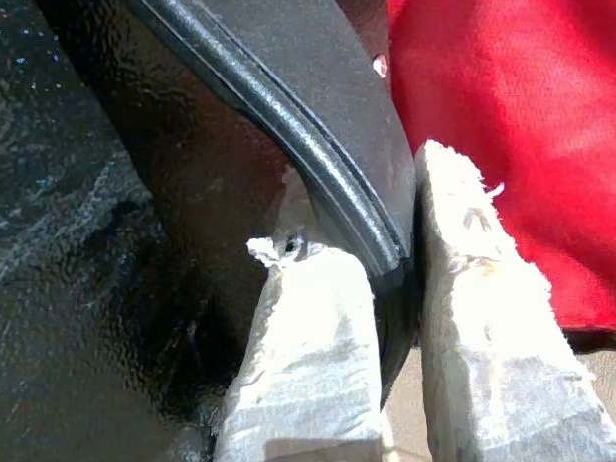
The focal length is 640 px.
real distance the spot at [77, 226] to the spot at [462, 17] (centimetres): 13.3
the spot at [307, 328] vs the spot at [608, 33] closest: spot at [307, 328]
distance camera to the spot at [312, 303] (centimetres): 8.8
the spot at [77, 226] depth beyond the spot at [306, 445] (centimetres): 3.5
the spot at [402, 62] observed depth (centimetres): 20.5
